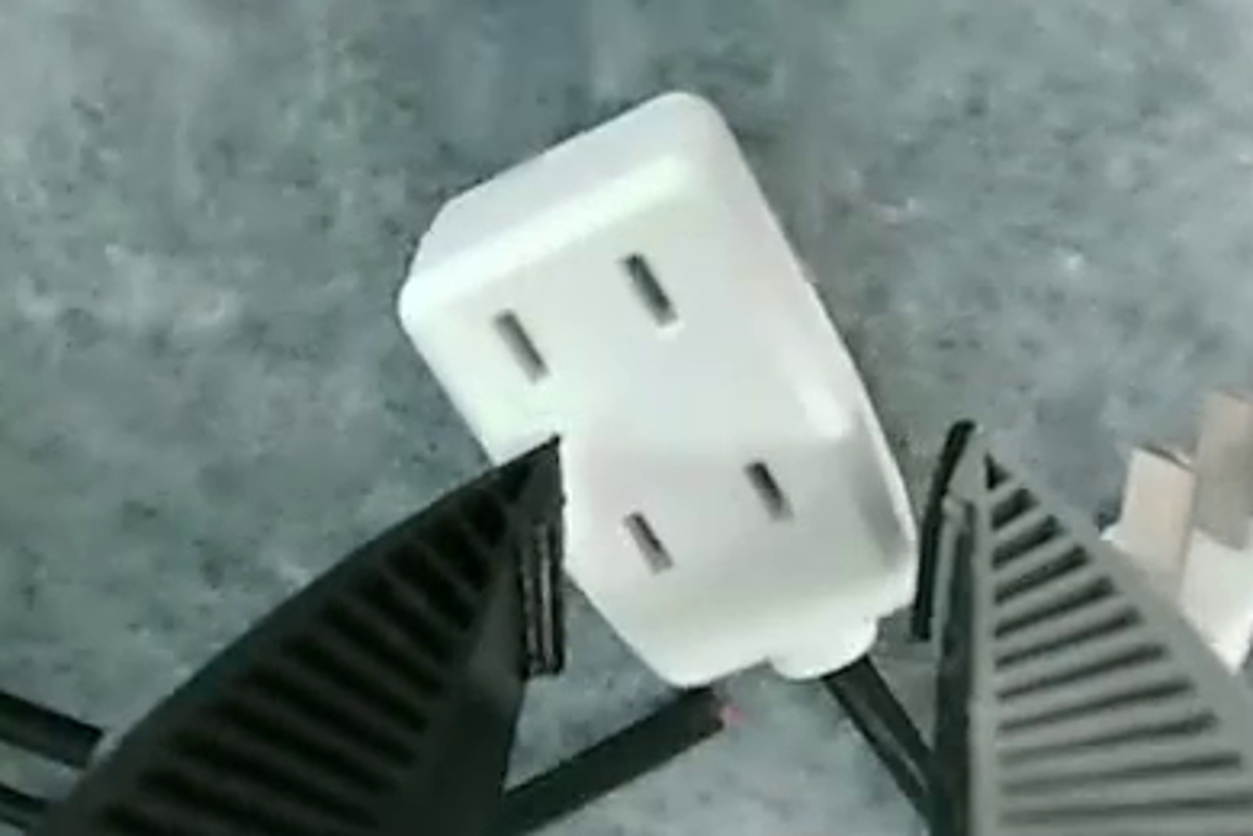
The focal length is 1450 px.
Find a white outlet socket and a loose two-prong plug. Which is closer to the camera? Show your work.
White outlet socket: pixel (637, 361), depth ≈ 12.0 cm
Loose two-prong plug: pixel (1206, 525), depth ≈ 14.2 cm
Depths: 12.0 < 14.2
Answer: white outlet socket
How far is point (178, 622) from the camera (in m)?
0.157
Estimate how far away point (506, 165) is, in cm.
13.5
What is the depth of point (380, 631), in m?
0.102
